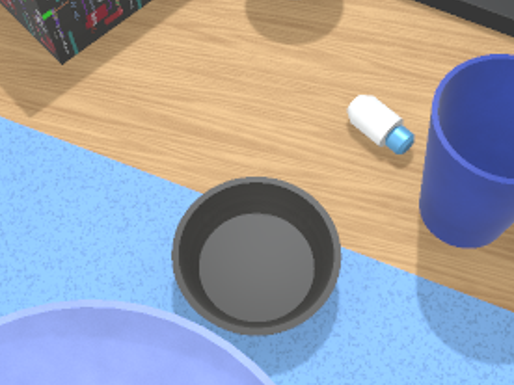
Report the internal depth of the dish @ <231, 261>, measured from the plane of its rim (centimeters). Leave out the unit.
2.2
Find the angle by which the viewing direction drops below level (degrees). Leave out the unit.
64
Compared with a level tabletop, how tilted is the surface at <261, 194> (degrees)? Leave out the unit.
67
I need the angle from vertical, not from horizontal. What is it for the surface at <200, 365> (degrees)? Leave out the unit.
37
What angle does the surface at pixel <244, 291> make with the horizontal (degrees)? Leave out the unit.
0
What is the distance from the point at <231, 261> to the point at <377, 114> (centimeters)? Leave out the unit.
13.1
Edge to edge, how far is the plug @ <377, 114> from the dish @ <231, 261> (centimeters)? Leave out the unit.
6.6
